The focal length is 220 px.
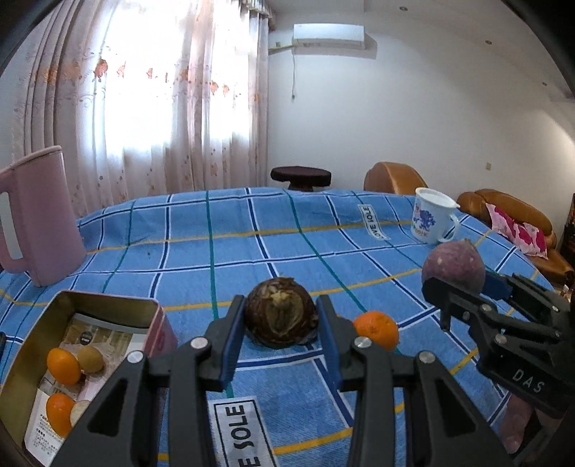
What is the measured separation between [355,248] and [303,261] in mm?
103

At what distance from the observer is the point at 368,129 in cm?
204.6

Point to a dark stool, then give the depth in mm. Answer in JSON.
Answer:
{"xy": [300, 175], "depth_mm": 1965}

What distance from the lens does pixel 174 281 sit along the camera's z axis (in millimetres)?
255

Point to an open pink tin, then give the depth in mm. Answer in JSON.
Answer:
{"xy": [107, 309], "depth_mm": 163}

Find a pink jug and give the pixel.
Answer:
(35, 215)

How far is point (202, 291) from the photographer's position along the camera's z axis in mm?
244

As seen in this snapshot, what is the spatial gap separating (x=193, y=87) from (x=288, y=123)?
4.613 ft

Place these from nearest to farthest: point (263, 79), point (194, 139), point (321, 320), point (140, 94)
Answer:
point (321, 320)
point (140, 94)
point (194, 139)
point (263, 79)

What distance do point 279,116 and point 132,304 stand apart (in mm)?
2605

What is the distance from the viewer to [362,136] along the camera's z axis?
6.901 feet

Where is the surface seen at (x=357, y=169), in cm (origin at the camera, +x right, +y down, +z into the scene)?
(86.3, -87.2, 228.3)

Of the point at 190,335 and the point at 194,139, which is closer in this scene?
the point at 190,335

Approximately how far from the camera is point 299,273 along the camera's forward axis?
0.285 meters

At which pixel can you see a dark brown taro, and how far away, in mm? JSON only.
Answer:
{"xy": [281, 315], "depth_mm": 102}

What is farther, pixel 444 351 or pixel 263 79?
pixel 263 79

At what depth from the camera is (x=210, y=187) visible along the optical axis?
5.263ft

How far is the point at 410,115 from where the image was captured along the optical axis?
71.29 inches

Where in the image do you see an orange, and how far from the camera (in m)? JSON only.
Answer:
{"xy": [377, 328], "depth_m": 0.159}

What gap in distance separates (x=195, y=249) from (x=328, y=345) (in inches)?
11.32

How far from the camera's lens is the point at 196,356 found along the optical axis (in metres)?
0.069

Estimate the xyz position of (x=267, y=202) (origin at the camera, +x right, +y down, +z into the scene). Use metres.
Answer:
(-0.024, -0.079, 0.397)
